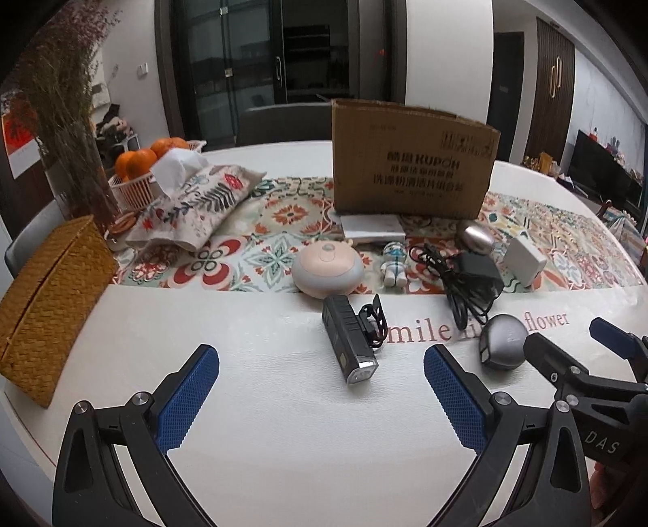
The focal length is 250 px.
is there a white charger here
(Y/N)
Y

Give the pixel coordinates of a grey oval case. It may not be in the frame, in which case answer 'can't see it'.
(x=504, y=343)

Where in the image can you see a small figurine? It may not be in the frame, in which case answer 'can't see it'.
(x=394, y=262)

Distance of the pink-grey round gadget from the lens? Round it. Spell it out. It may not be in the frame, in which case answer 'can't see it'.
nine inches

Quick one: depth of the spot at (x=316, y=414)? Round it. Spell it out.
six inches

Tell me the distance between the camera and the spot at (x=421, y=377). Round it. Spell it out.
seven inches

